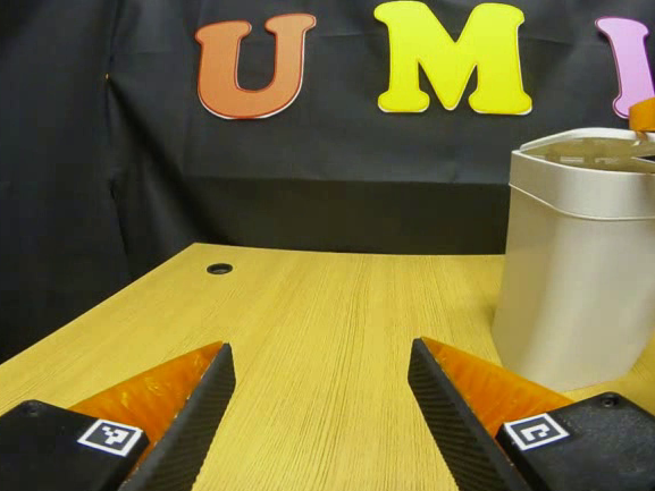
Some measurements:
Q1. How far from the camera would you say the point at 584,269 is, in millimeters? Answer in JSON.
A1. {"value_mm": 269}

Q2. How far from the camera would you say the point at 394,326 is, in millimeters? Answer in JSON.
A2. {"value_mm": 510}

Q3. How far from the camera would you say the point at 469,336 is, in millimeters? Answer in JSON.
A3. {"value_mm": 471}

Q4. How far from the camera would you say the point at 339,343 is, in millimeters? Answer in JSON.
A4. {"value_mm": 472}

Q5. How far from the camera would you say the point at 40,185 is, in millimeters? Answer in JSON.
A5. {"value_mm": 603}

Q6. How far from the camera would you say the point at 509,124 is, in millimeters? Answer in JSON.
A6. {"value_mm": 671}

